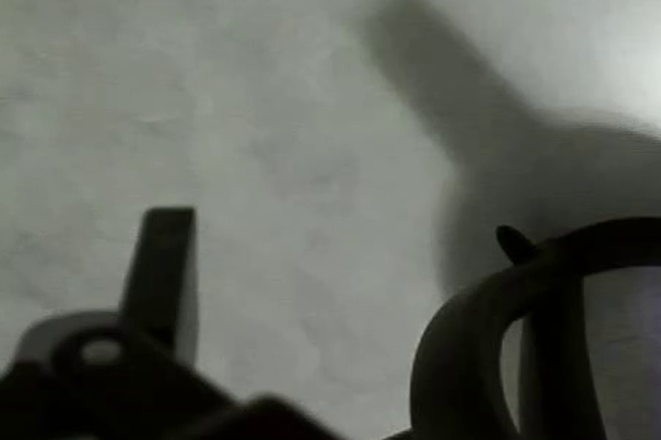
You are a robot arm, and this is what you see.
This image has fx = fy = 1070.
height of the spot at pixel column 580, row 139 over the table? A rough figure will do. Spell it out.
zero millimetres

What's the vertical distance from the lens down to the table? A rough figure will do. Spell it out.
four hundred ninety-four millimetres

